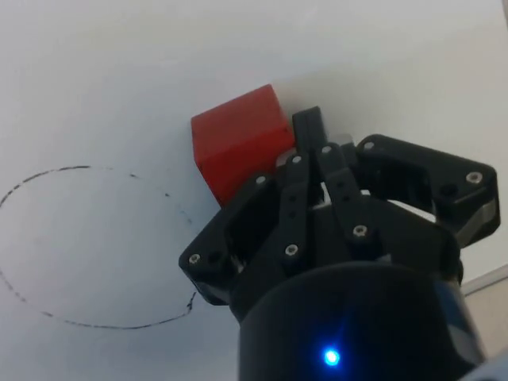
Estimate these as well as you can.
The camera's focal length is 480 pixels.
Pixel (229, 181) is 53 millimetres above the table.
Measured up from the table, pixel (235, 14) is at 0 millimetres.
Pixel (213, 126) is 17 millimetres above the table.
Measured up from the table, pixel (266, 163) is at 54 millimetres.
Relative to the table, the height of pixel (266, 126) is 44 millimetres.
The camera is 243 millimetres above the table.
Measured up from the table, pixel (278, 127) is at 52 millimetres.
